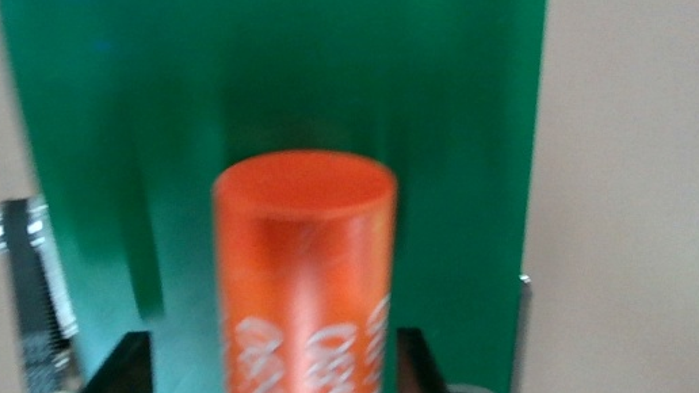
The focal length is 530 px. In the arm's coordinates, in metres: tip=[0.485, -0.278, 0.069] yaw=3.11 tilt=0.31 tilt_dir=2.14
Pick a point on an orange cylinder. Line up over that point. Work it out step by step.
Orange cylinder: at (302, 217)
Where the gripper would land: (276, 350)
Offset right in the image ≈ 0.005 m
Offset up in the image ≈ 0.059 m
Image right, in the arm's axes = (cos(yaw), sin(yaw)) = (cos(3.11), sin(3.11)) = (-1.000, 0.032)
Image up, in the arm's axes = (-sin(yaw), cos(yaw)) = (-0.032, -1.000)
Move = offset right × image right + offset up × image up = 0.005 × (-1.000, 0.032) + 0.059 × (-0.032, -1.000) = (-0.007, -0.059) m
New position = tip + move = (0.485, -0.278) + (-0.007, -0.059) = (0.478, -0.337) m
Distance to move = √((-0.007)² + (-0.059)²) = 0.059 m
Lined up to begin with (within 0.02 m)? 0.059 ≥ 0.02, so no
